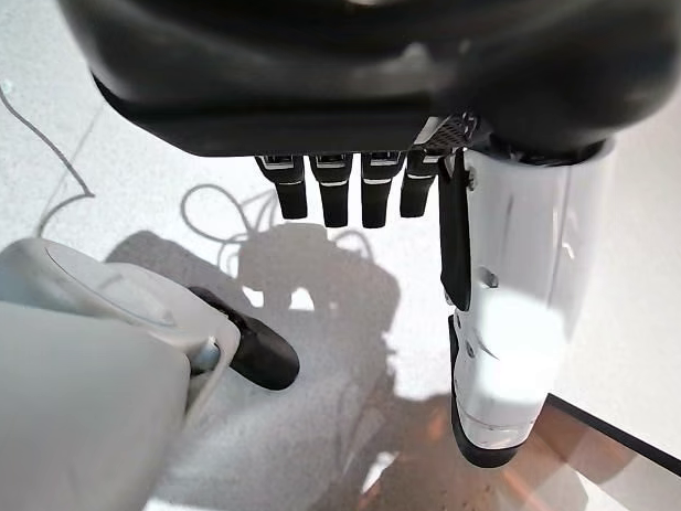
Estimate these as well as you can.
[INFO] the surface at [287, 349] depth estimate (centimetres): 46
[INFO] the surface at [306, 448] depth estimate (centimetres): 46
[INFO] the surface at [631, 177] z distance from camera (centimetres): 63
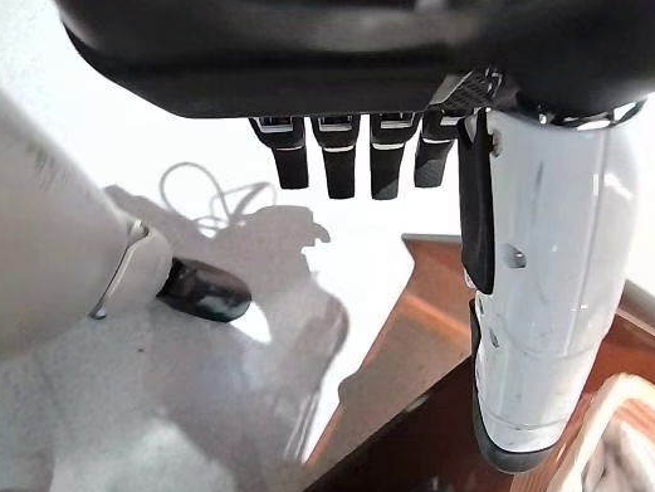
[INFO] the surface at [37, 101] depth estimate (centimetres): 51
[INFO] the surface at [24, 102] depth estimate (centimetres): 51
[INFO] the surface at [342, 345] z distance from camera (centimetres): 56
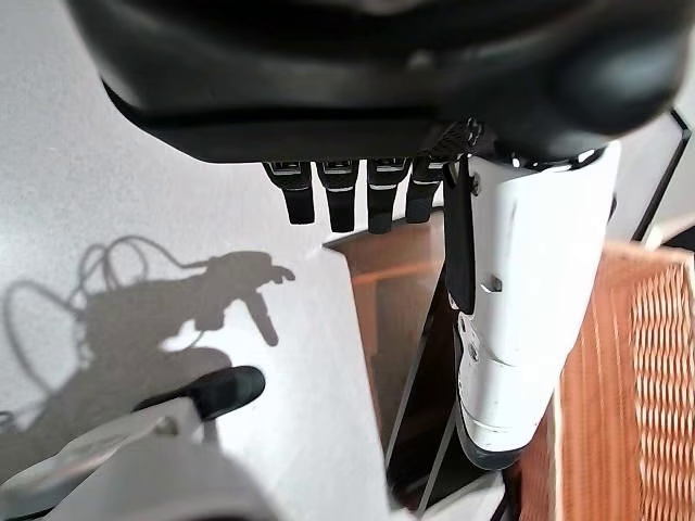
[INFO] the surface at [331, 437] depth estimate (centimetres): 57
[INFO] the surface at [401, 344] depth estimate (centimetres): 65
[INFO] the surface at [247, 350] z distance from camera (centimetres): 55
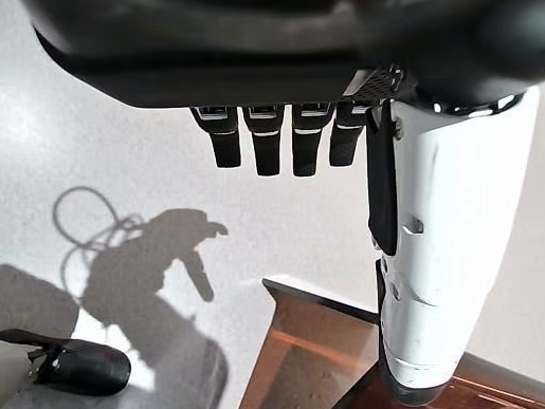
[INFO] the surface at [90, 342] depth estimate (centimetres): 49
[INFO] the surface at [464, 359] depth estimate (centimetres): 32
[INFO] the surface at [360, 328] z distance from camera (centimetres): 67
